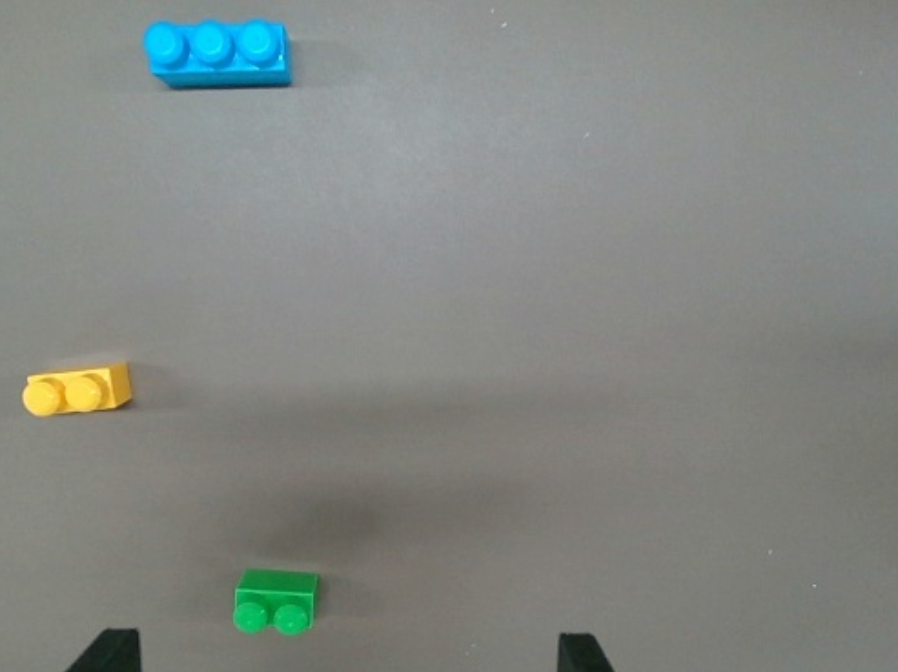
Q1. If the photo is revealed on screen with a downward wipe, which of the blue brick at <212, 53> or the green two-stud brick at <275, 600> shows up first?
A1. the blue brick

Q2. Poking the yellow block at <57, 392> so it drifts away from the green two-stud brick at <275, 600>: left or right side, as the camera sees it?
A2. right

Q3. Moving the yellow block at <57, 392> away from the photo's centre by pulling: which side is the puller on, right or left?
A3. left

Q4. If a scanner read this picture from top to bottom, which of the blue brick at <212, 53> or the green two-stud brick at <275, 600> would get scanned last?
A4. the green two-stud brick

